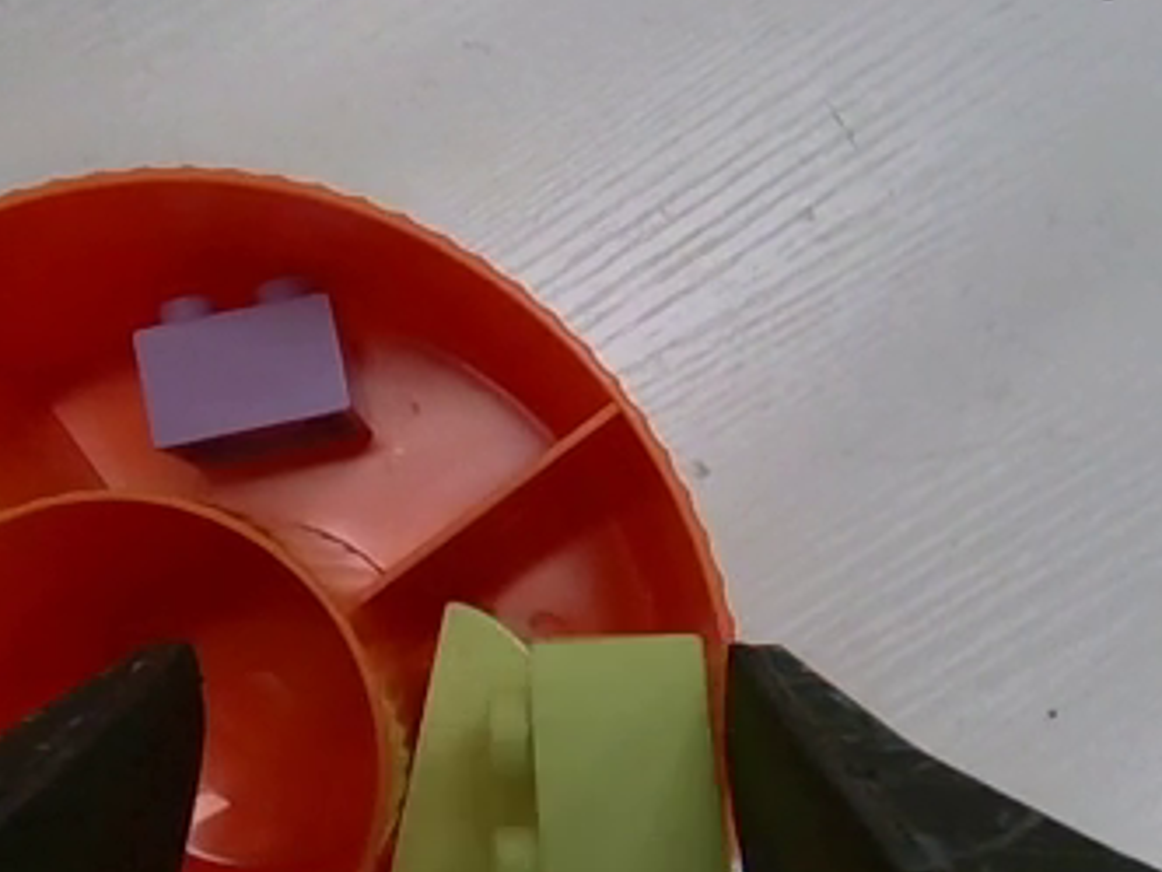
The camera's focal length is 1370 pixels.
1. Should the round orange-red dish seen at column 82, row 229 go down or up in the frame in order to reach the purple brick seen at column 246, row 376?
down
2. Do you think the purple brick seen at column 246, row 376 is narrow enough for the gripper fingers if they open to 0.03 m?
Yes.
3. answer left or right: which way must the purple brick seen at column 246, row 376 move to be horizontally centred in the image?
right
